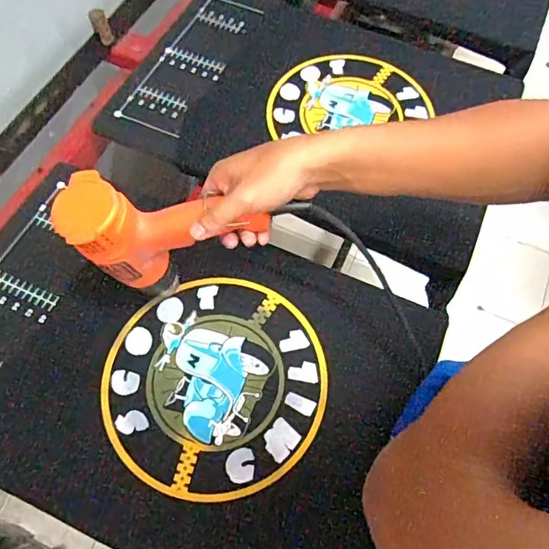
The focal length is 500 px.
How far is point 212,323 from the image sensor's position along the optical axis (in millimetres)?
631

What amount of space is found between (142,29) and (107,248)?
0.75m

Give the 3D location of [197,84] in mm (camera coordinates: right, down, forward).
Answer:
(-129, -315, 829)

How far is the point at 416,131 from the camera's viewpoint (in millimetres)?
416

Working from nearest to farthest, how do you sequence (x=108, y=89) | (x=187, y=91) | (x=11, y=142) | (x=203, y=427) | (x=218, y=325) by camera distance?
(x=203, y=427), (x=218, y=325), (x=11, y=142), (x=187, y=91), (x=108, y=89)

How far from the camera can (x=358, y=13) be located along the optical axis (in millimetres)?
1008

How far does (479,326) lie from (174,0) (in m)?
1.28

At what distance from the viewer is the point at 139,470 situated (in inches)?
21.54

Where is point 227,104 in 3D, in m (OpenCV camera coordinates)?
(-0.078, -0.280, 0.821)

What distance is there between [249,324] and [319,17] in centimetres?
70.4

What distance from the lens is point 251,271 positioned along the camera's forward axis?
667 mm

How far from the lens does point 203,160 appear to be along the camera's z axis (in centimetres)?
79.4

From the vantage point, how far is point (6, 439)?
0.55m

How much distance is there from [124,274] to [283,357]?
0.722 ft

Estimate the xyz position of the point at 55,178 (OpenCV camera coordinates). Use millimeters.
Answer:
(-324, -141, 736)

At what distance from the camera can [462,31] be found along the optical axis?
38.61 inches

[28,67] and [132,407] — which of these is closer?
[132,407]

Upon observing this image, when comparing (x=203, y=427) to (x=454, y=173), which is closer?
(x=454, y=173)

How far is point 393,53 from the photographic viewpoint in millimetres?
1040

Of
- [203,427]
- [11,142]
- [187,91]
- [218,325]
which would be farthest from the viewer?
[187,91]

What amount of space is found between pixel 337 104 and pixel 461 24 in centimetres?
37.3

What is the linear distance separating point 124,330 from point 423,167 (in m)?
0.40
